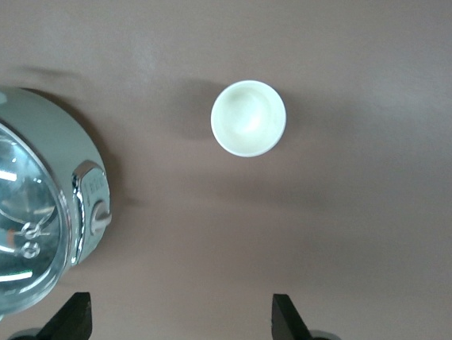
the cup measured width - 7.7 cm
